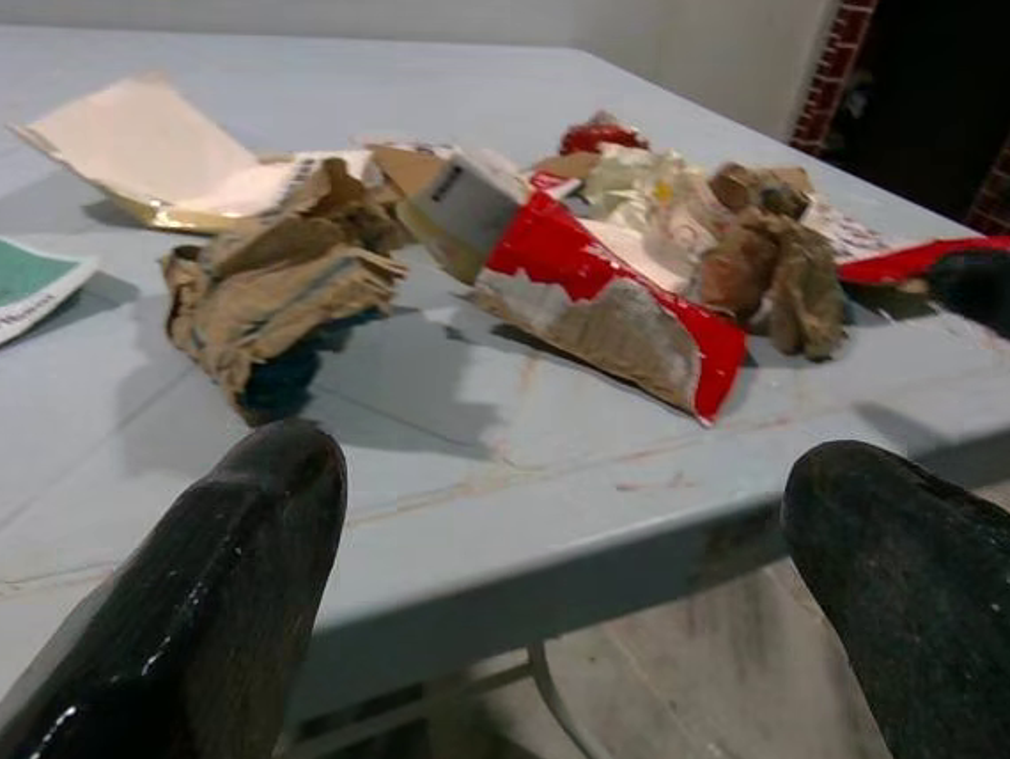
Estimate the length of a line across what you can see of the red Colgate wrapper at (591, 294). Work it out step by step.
True size: about 11.1 cm
Edges: (501, 242), (735, 379)
Size in the image = sqrt((735 - 501)^2 + (379 - 242)^2) = 271 px
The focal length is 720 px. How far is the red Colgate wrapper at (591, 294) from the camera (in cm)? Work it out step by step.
Depth = focal length * true size / size in the image = 720 * 11.1 / 271 = 29.5 cm
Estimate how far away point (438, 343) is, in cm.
29.7
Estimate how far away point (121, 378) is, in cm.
24.9
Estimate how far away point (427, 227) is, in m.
0.30
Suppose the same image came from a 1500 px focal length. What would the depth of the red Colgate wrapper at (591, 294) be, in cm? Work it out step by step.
Depth = focal length * true size / size in the image = 1500 * 11.1 / 271 = 61.4 cm
